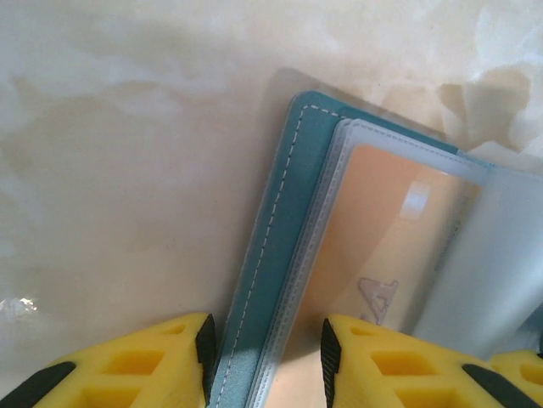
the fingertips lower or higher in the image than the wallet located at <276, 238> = lower
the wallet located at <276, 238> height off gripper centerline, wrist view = 1.1 inches up
